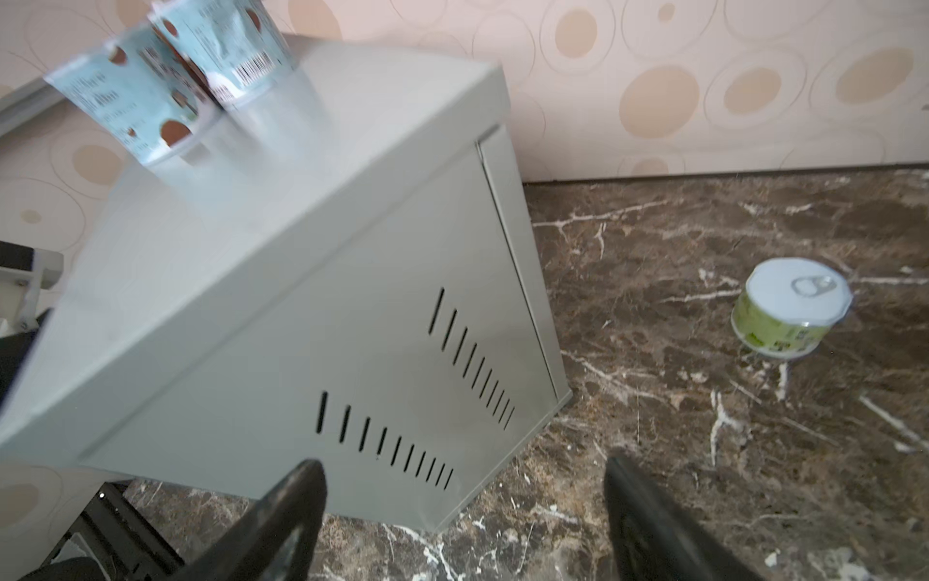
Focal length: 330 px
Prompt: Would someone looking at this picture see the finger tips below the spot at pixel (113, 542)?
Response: No.

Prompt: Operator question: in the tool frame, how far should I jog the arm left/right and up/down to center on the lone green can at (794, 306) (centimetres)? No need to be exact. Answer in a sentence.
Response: The sideways and vertical offset from the gripper's axis to the lone green can at (794, 306) is 32cm right and 7cm down.

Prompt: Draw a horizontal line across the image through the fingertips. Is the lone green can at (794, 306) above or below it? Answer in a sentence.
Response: In the image, the lone green can at (794, 306) is above the fingertips.

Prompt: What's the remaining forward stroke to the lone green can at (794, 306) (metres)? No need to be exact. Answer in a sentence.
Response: For the fingertips to be even with the lone green can at (794, 306), the arm must advance 0.20m.

